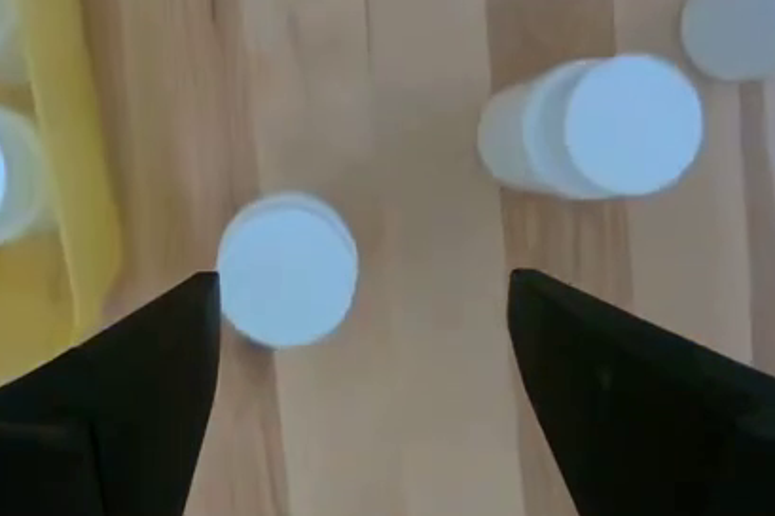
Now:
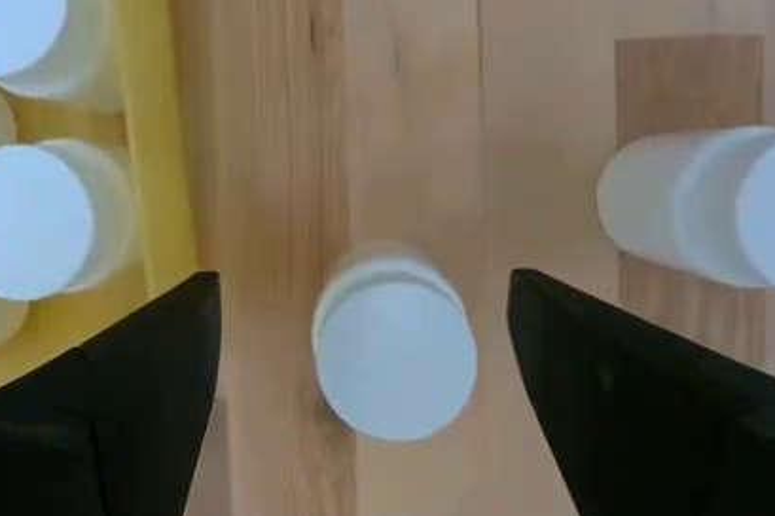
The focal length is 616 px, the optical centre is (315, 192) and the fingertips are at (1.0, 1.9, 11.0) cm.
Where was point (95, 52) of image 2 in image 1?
[1, 23]
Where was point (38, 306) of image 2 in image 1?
out of view
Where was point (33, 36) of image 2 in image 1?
out of view
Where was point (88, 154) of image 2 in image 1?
out of view
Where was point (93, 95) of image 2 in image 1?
[1, 65]
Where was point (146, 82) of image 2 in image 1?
[52, 49]
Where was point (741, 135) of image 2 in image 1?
[572, 67]
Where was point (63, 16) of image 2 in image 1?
out of view
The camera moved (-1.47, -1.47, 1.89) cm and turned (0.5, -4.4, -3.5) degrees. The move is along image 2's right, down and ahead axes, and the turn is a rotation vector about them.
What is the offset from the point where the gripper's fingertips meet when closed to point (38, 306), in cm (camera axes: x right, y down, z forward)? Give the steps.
Same point in image 1: out of view, so can't triangulate
Depth ≈ 21.2 cm
Right of the camera = (x − centre x) × depth / focal length = (38 − 315) × 21.2 / 616 = -9.5 cm
Down from the camera = (y − centre y) × depth / focal length = (306 − 192) × 21.2 / 616 = 3.9 cm
From the fingertips = (right, down, depth) − fingertips = (-9.5, 3.9, 21.2) − (1.0, 1.9, 11.0) = (-10.5, 2.0, 10.2) cm
If I closed now, would that point be between the fingertips? no
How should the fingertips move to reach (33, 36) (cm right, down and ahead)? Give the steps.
Same point in image 1: out of view, so can't triangulate
Depth ≈ 13.5 cm
Right of the camera = (x − centre x) × depth / focal length = (33 − 315) × 13.5 / 616 = -6.2 cm
Down from the camera = (y − centre y) × depth / focal length = (36 − 192) × 13.5 / 616 = -3.4 cm
From the fingertips = (right, down, depth) − fingertips = (-6.2, -3.4, 13.5) − (1.0, 1.9, 11.0) = (-7.2, -5.3, 2.5) cm
If I closed now, would that point be between the fingertips? no
